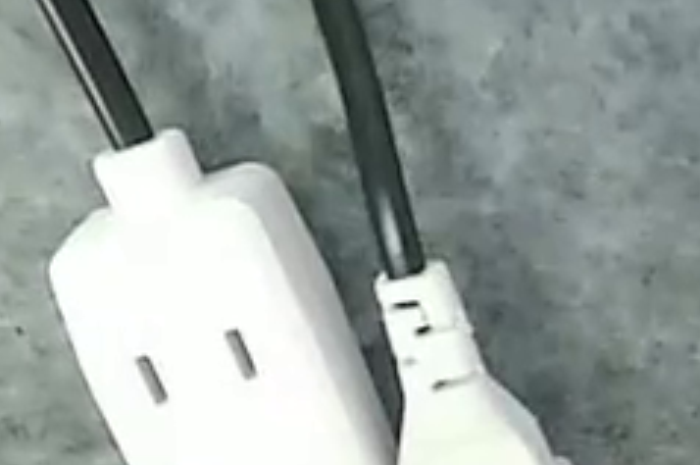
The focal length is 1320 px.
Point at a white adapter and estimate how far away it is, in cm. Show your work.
Location: (195, 292)
Edge pixels: (99, 404), (342, 307)
Size in pixels = √((342 - 99)² + (404 - 307)²) = 262 px
Actual size ≈ 3.3 cm
Distance from the camera = focal length · actual size / size in pixels = 1320 · 3.3 / 262 = 16.6 cm
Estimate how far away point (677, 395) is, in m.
0.189
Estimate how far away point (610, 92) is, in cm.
17.2
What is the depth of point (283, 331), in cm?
16.2
